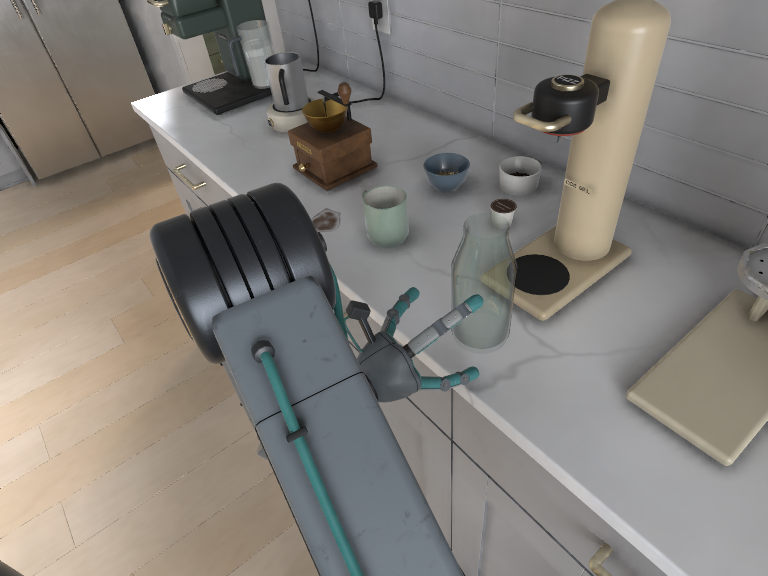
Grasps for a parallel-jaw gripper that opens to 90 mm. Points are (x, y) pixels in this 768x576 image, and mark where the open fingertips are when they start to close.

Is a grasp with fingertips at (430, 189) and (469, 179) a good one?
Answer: Yes

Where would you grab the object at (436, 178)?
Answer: [[429, 189], [471, 182]]

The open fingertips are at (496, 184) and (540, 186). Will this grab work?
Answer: Yes

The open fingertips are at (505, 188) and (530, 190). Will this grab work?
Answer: No

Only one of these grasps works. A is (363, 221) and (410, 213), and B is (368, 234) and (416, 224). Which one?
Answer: A

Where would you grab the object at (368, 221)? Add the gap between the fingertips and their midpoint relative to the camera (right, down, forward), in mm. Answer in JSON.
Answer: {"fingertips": [[363, 221], [410, 215]], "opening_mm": 90, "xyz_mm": [6, -130, 966]}

